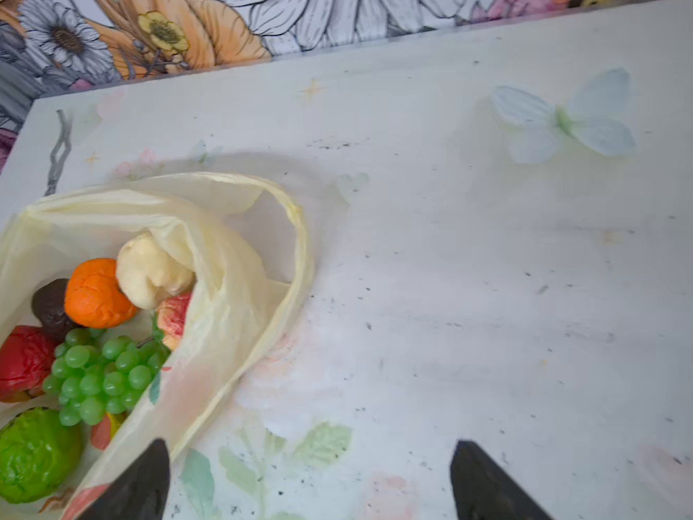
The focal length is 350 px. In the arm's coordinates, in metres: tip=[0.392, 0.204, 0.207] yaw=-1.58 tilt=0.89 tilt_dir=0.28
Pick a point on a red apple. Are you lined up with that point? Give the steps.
Red apple: at (17, 363)
Going straight down, the gripper lands at: (394, 427)
Offset right in the picture ≈ -0.362 m
Offset up in the picture ≈ 0.055 m
Picture right, in the arm's axes = (cos(yaw), sin(yaw)) = (cos(-1.58), sin(-1.58)) = (-0.009, -1.000)
Picture up, in the arm's axes = (-sin(yaw), cos(yaw)) = (1.000, -0.009)
Move = offset right × picture right + offset up × picture up = -0.362 × (-0.009, -1.000) + 0.055 × (1.000, -0.009) = (0.058, 0.362) m
Target = tip + move = (0.392, 0.204) + (0.058, 0.362) = (0.450, 0.566) m
Length of the move = √(0.058² + 0.362²) = 0.367 m
Lined up (within 0.02 m)? 0.367 ≥ 0.02, so no
